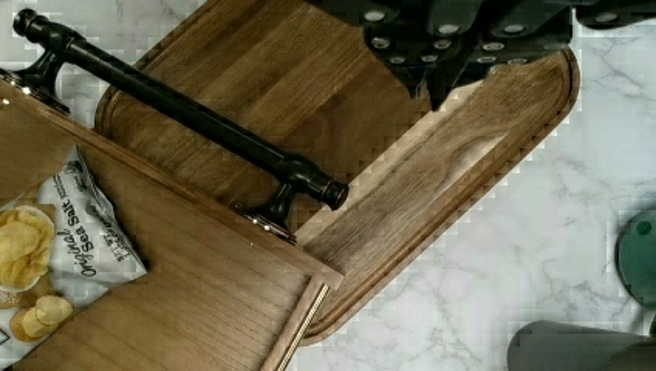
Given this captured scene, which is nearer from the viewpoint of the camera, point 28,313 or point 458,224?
point 28,313

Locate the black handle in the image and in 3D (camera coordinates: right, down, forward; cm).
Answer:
[192, 116], at (-11.3, -5.1, 37.8)

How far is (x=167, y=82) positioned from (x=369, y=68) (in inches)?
7.54

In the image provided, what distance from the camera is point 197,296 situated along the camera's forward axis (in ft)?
1.34

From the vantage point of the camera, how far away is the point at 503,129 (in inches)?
17.47

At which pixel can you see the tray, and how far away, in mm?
[464,155], 441 mm

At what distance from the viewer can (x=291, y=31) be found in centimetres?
46.0

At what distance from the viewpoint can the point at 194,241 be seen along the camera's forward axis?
1.365 feet

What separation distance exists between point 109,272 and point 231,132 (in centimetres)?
14.8

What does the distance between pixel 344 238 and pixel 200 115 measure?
0.16 m

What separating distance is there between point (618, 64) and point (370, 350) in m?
0.36

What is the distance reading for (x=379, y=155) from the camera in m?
0.44

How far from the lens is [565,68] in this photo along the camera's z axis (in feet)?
1.49

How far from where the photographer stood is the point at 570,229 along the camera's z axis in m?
0.44

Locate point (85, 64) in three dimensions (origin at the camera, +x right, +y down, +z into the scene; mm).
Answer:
(-196, -92, 376)

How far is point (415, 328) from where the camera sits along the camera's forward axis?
1.426 feet

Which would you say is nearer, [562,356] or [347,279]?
[562,356]

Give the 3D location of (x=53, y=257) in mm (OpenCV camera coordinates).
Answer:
(-216, 59, 366)

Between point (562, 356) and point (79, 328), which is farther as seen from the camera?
point (79, 328)
